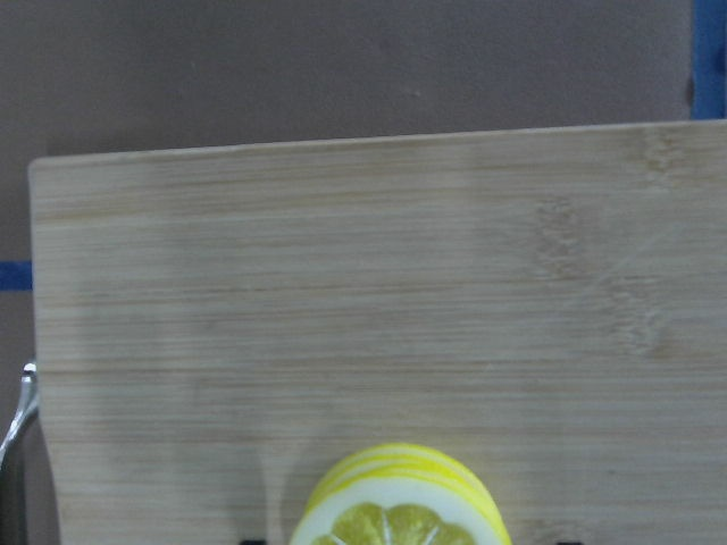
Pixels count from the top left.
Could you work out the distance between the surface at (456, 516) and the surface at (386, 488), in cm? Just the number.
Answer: 1.9
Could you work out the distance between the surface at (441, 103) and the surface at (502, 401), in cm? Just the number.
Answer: 9.6
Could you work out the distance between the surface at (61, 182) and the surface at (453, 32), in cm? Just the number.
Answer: 13.3
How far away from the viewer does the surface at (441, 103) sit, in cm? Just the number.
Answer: 17.1
